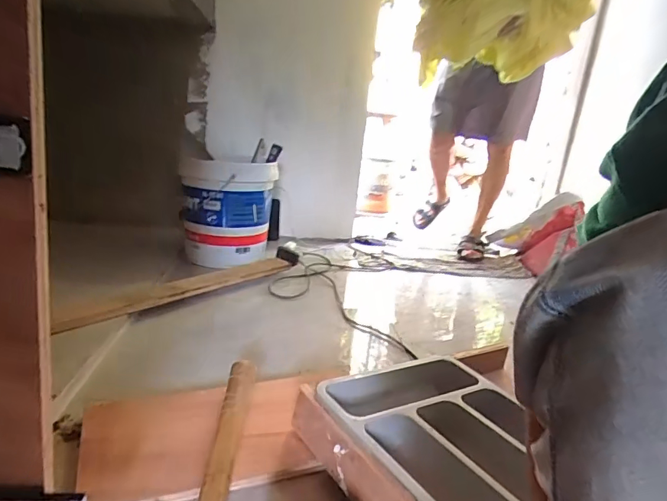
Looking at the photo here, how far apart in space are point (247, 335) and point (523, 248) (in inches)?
48.42

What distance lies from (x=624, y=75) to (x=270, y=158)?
1.214 metres

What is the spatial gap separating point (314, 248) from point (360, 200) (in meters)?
0.970

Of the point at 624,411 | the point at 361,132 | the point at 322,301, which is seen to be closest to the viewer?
the point at 624,411

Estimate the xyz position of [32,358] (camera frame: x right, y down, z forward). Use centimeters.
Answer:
(-25.9, 9.3, 36.4)

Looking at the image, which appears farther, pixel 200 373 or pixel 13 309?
pixel 200 373

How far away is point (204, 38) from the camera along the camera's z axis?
4.832 feet

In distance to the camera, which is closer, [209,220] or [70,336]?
[70,336]

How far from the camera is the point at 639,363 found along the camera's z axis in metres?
0.127

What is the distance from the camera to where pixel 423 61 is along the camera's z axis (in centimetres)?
126.2

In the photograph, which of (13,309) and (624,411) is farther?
(13,309)

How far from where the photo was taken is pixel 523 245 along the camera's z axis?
175.5cm

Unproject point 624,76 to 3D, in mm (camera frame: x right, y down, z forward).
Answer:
(962, -578, 1585)

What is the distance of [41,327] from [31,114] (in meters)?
0.175

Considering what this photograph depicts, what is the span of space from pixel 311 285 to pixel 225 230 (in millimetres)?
304

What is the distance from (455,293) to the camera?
4.458ft

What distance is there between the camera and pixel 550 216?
1.555m

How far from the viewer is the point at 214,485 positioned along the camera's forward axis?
0.508 m

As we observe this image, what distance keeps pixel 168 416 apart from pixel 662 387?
0.641m

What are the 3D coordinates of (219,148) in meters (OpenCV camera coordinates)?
(-0.397, -0.351, 1.521)

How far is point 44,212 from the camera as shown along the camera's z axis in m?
0.341

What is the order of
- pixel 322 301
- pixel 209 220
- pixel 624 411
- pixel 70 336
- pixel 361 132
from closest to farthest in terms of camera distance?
pixel 624 411 < pixel 70 336 < pixel 322 301 < pixel 209 220 < pixel 361 132

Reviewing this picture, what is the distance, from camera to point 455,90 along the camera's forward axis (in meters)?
1.469
